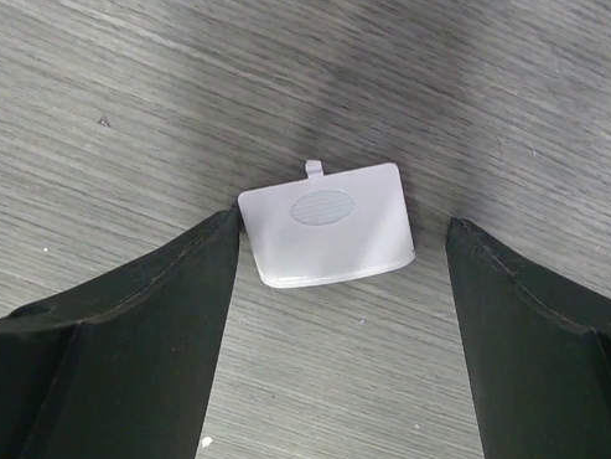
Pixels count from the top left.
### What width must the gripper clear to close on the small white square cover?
4.7 cm

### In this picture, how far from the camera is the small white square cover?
14.4 cm

